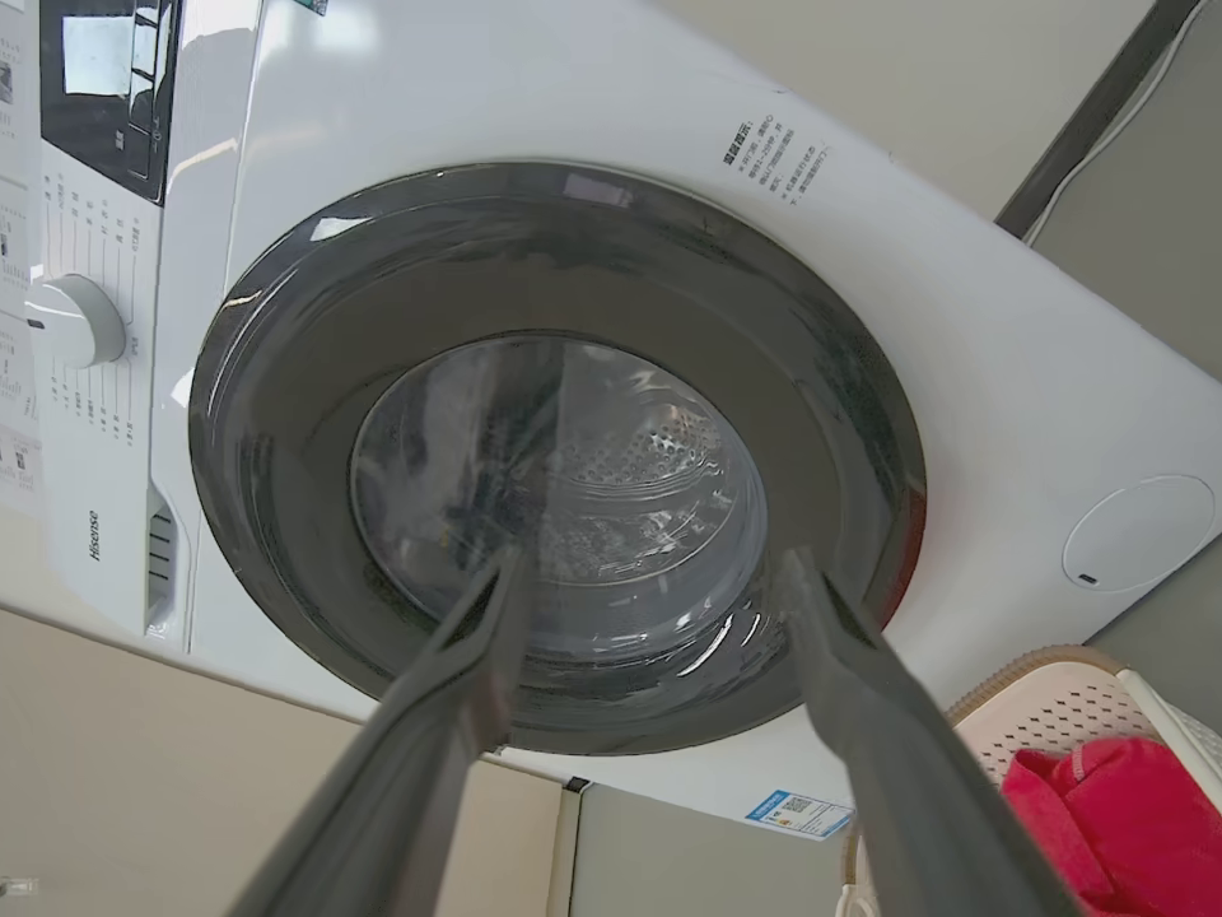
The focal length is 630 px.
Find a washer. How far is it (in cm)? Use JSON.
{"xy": [541, 301], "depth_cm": 31.7}
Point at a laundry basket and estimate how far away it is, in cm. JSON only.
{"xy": [1067, 698], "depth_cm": 40.0}
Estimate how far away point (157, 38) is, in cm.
28.3
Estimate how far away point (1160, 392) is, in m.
0.347
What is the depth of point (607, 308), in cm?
31.3
